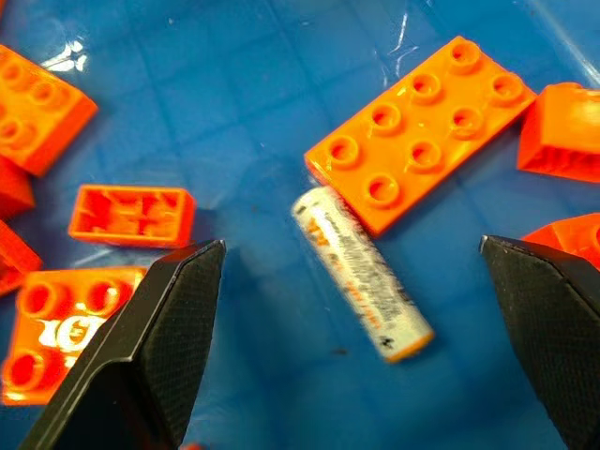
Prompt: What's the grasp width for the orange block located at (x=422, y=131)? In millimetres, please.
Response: Approximately 32 millimetres

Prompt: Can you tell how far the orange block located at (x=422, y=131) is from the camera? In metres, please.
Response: Approximately 0.108 metres

